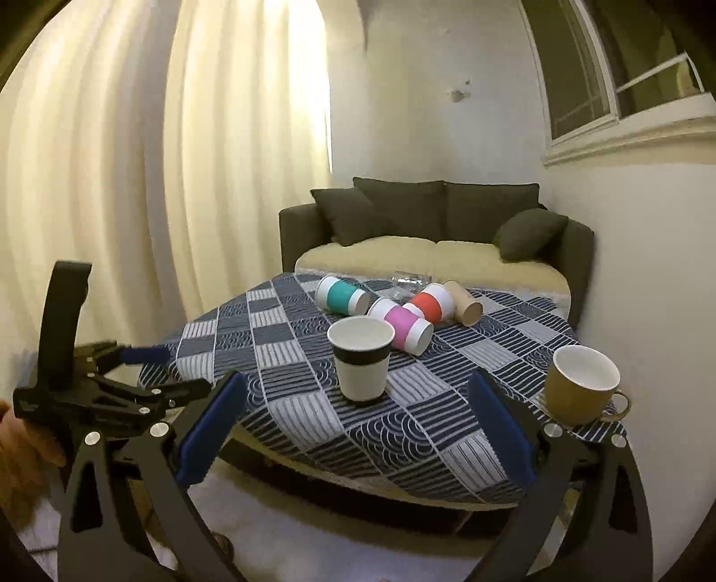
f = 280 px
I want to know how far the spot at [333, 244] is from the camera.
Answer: The camera is 129.4 centimeters from the spot at [333, 244].
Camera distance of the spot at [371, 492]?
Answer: About 29.4 centimeters from the camera.
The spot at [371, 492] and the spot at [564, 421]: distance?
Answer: roughly 25.9 centimeters
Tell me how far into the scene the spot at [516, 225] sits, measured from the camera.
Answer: 101.3 centimeters, roughly.
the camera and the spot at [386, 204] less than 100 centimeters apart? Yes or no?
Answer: no
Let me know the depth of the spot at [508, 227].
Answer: 105.8 centimeters or so.
